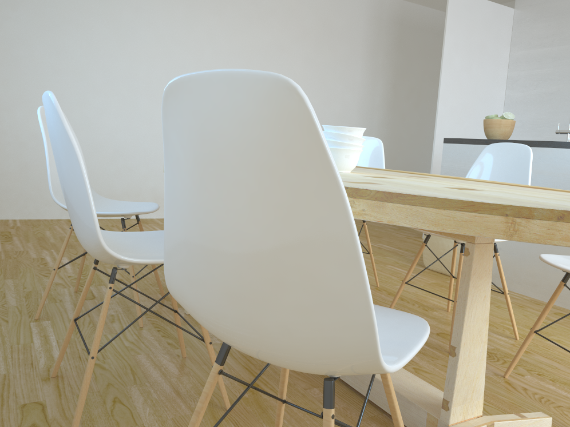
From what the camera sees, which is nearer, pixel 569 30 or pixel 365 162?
pixel 365 162

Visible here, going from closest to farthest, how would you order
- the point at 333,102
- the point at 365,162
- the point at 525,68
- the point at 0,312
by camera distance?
the point at 0,312 < the point at 365,162 < the point at 525,68 < the point at 333,102

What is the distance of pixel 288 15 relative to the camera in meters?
5.35

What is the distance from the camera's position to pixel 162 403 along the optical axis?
156 centimetres

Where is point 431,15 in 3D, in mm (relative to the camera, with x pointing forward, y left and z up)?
(6359, -1876, 2546)

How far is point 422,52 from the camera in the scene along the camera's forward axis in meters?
6.38

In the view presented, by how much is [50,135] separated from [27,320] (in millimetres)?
1105

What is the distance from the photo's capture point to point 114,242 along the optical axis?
161cm

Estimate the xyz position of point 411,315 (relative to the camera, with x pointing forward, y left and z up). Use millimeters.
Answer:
(1048, -259, -207)

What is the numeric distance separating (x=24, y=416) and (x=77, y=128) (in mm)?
3501

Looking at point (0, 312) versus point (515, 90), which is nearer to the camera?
point (0, 312)

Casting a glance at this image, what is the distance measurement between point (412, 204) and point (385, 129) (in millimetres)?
5448

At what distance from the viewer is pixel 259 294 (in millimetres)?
764

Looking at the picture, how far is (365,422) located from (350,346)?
3.09ft

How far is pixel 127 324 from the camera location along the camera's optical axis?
7.14 feet

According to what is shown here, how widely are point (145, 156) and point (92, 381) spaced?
3.42 metres

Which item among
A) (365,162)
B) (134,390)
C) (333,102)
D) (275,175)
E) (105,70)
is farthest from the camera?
(333,102)

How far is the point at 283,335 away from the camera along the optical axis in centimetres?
77

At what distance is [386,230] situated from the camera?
5.37 metres

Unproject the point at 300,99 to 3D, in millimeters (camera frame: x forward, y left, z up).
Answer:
(628, -19, 143)

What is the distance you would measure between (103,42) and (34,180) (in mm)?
1363

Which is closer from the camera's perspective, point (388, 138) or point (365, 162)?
point (365, 162)

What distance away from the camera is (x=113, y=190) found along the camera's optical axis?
4.72 meters
